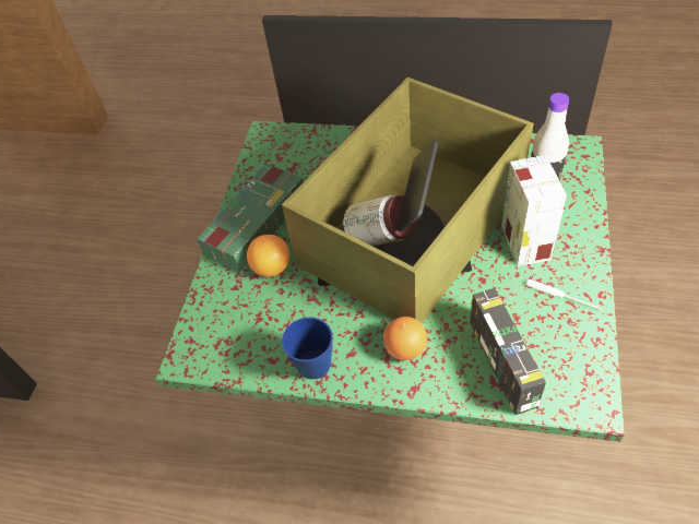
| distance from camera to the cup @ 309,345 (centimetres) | 112 |
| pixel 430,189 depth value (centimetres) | 132 |
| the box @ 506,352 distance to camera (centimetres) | 100 |
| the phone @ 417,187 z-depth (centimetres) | 111 |
